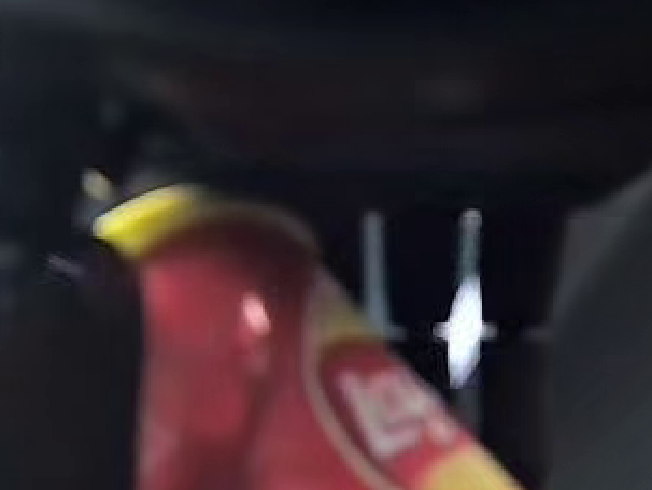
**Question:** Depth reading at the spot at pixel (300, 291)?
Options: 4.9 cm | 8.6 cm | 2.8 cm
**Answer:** 8.6 cm

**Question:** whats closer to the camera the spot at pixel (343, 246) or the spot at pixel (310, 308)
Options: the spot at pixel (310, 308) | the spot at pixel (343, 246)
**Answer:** the spot at pixel (310, 308)

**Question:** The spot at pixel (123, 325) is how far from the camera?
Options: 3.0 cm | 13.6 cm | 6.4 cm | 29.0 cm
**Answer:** 6.4 cm

